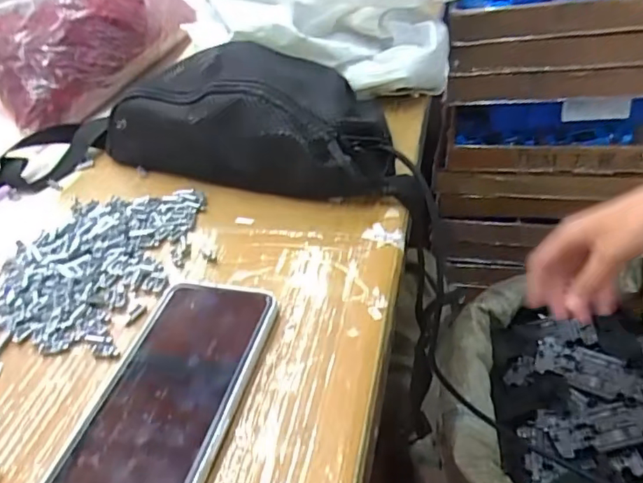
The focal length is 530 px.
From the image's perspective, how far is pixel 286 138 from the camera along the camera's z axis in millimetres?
391

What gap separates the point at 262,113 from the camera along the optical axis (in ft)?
1.314

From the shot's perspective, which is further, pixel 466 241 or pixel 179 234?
pixel 466 241

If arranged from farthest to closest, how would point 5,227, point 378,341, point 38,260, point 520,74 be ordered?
point 520,74, point 5,227, point 38,260, point 378,341

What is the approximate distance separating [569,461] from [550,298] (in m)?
0.237

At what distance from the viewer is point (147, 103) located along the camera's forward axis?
450mm

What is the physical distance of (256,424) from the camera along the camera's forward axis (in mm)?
279

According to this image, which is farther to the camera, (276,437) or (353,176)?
(353,176)

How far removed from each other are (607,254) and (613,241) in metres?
0.011

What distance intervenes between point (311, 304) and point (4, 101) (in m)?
0.457

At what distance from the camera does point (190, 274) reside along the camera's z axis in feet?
1.240

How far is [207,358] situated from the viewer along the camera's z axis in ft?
0.997

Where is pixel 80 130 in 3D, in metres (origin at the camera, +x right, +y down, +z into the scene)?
(-0.244, -0.112, 0.532)

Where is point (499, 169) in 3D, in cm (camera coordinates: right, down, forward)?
(30.8, -12.3, 92.6)

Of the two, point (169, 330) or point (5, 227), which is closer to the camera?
point (169, 330)

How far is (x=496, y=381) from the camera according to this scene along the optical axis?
0.672 m

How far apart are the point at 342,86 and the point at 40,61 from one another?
323 mm

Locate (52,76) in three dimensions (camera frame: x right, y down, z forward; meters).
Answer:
(-0.281, -0.171, 0.548)

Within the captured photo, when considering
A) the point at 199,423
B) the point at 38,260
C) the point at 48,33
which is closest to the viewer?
the point at 199,423

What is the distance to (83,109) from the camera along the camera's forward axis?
57.6 cm

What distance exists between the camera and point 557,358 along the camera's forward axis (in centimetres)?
64.7

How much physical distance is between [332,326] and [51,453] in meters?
0.174

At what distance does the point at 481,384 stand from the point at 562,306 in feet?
0.647
